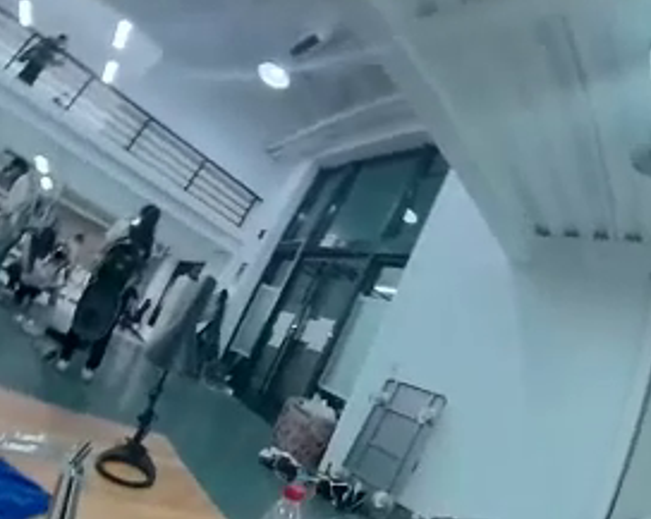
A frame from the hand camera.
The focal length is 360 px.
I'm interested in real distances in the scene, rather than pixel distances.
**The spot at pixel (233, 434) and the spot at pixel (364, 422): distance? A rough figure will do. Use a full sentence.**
Between the spot at pixel (233, 434) and the spot at pixel (364, 422), the distance is 4 ft.

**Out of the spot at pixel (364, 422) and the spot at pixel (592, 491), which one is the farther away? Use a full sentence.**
When the spot at pixel (364, 422) and the spot at pixel (592, 491) are compared by camera distance, the farther is the spot at pixel (364, 422).

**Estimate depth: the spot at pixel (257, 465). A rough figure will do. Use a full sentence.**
The spot at pixel (257, 465) has a depth from the camera of 9 ft.

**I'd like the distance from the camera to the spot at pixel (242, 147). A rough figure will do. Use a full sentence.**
The range from the camera to the spot at pixel (242, 147) is 21 ft.

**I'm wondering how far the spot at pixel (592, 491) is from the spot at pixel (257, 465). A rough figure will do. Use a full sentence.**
Between the spot at pixel (257, 465) and the spot at pixel (592, 491), the distance is 8 ft.

